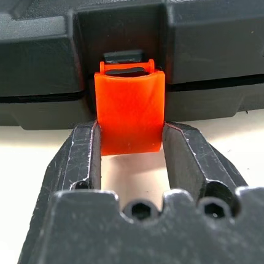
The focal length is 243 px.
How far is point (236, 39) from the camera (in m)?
0.089
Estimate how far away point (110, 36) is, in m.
0.095
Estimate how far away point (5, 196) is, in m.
0.113
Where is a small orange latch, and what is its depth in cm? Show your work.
Location: (129, 113)
Endpoints: (128, 63), (134, 153)
Size in the image = √((134 - 128)² + (153 - 63)²) = 90 px
Physical size ≈ 3.9 cm
Distance = focal length × physical size / size in the image = 243 × 3.9 / 90 = 10.5 cm
